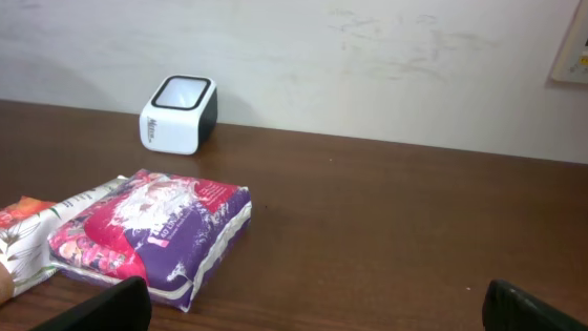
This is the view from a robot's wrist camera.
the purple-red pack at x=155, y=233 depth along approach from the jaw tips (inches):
6
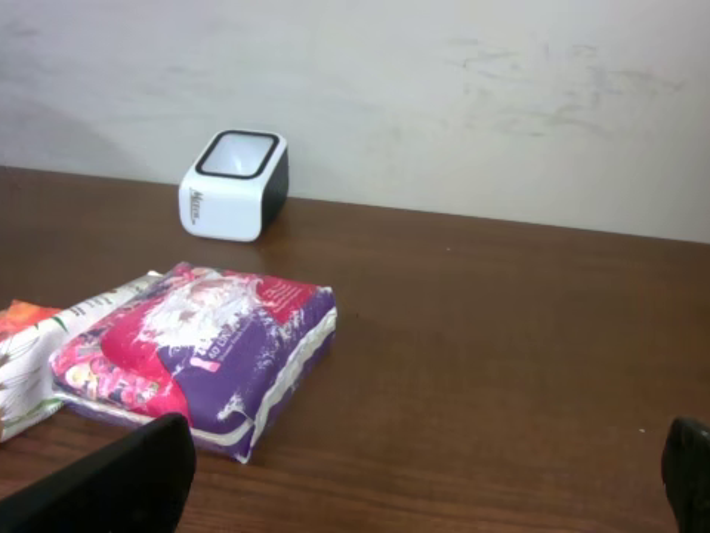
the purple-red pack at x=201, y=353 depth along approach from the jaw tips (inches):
6
